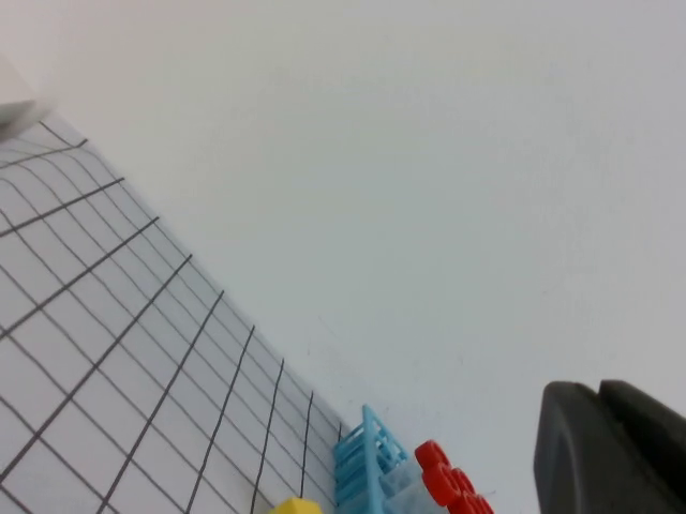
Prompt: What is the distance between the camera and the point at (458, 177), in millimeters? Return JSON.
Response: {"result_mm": 623}

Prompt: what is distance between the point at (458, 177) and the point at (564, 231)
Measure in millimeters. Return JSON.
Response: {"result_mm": 119}

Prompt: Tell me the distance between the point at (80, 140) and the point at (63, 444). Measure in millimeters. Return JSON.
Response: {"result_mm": 353}

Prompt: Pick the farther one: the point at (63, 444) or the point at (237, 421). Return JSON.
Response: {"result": "point at (237, 421)"}

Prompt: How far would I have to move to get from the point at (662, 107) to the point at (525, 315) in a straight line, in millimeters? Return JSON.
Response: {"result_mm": 232}

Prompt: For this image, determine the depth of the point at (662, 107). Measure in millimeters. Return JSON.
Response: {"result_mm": 601}

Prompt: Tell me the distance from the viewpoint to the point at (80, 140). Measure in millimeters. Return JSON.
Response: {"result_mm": 601}

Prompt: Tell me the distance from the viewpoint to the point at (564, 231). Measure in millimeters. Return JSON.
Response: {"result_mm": 639}

